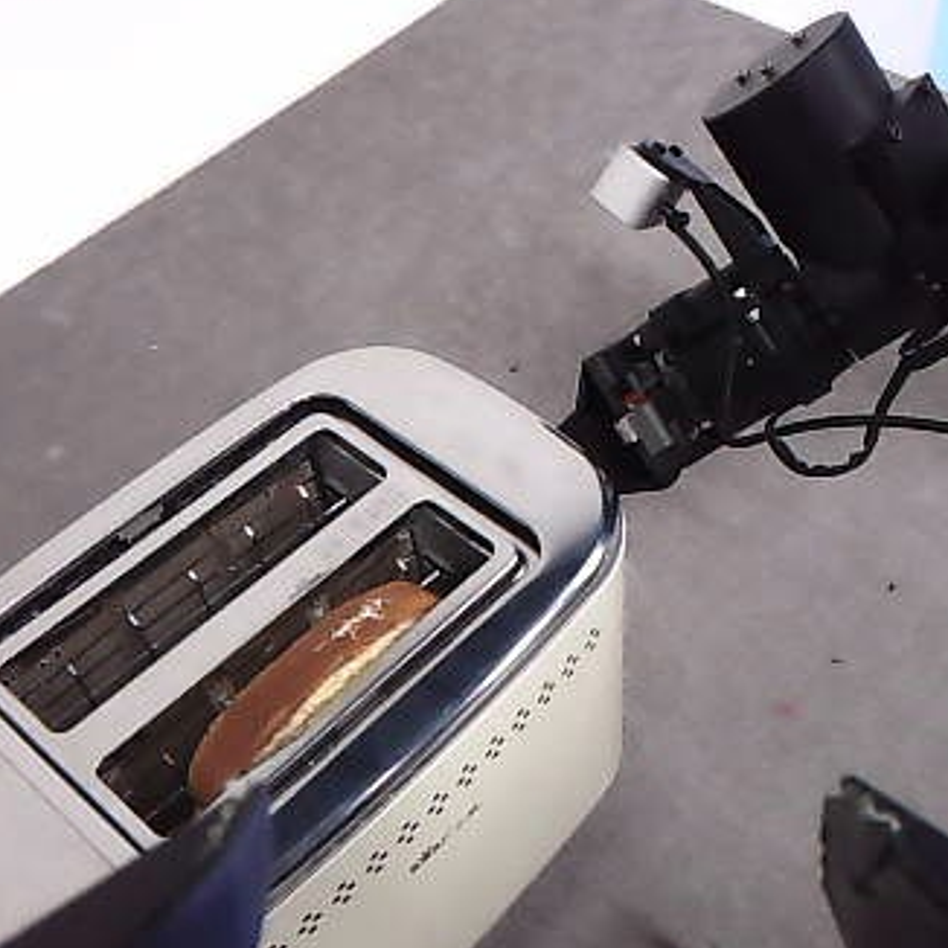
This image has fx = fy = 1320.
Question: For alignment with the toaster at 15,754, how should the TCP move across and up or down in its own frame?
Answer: Left 16.3 centimetres; down 12.5 centimetres

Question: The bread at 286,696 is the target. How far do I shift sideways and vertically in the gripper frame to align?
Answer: Left 8.2 centimetres; down 11.1 centimetres

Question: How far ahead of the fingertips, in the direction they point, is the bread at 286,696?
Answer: Approx. 25.4 centimetres

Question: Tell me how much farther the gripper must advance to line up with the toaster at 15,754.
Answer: Approx. 24.1 centimetres

